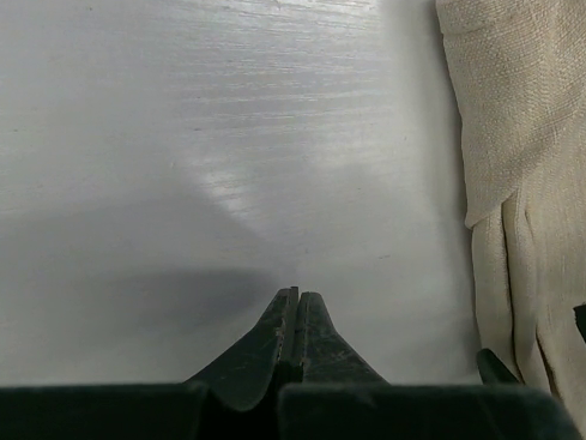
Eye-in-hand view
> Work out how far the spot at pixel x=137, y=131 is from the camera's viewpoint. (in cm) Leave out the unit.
12.6
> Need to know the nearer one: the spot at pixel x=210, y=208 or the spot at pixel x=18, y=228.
spot at pixel x=18, y=228
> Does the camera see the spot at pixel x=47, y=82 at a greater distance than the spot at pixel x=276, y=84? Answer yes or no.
No.
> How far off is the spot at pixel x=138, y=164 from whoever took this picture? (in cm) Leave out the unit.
12.9
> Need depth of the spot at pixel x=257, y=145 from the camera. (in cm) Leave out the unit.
14.1
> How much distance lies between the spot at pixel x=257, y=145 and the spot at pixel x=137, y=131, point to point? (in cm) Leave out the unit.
3.4
